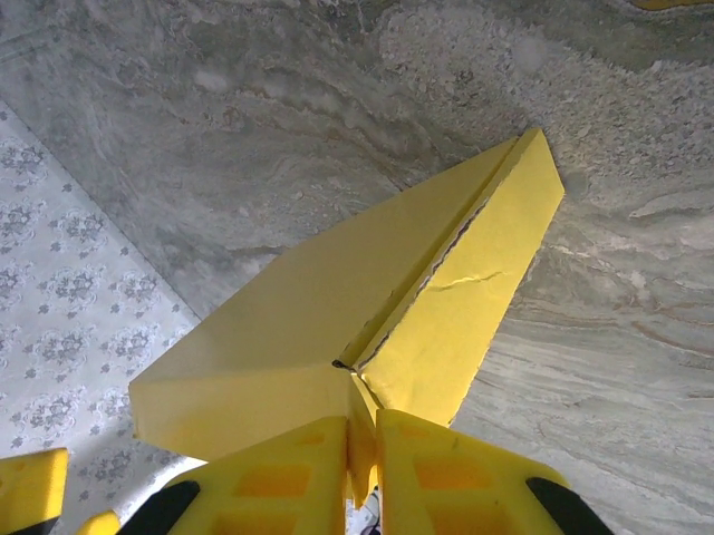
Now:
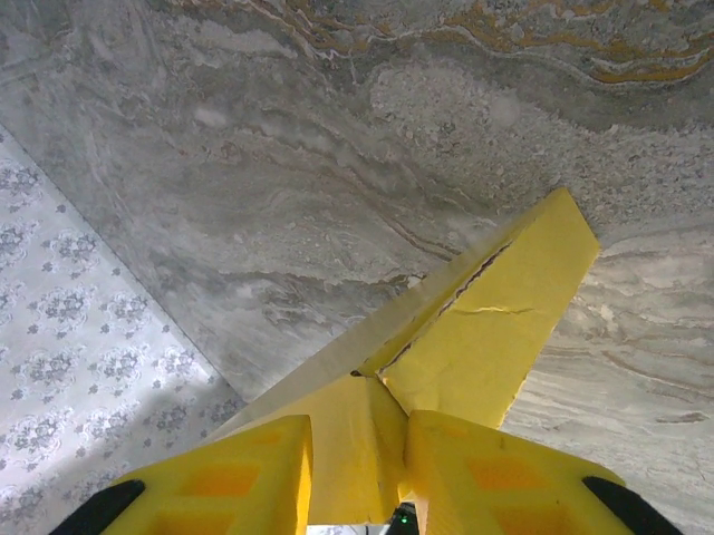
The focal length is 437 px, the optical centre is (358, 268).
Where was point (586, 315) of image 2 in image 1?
[614, 283]
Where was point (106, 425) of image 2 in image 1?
[119, 403]
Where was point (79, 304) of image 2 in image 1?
[89, 284]
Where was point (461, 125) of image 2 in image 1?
[480, 73]
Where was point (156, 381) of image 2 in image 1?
hidden
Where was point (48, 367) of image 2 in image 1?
[60, 346]
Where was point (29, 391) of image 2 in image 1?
[42, 370]
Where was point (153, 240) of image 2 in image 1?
[159, 217]
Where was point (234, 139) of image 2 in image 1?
[237, 104]
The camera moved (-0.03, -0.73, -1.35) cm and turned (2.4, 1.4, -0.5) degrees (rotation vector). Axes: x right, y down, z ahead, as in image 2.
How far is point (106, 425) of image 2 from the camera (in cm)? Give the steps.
Match in image 1: (119, 403)
Lens distortion: small
Without the rotation = (119, 403) rotated by (-2.4, -1.4, 0.5) degrees = (100, 423)
Disparity in x = 100 - 106 = -6 px, too small to triangulate
Depth ≈ 63.6 cm
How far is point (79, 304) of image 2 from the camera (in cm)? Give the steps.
Match in image 1: (89, 284)
Lens distortion: small
Without the rotation = (89, 284) rotated by (-2.4, -1.4, 0.5) degrees = (73, 300)
Disparity in x = 73 - 79 = -6 px, too small to triangulate
Depth ≈ 63.1 cm
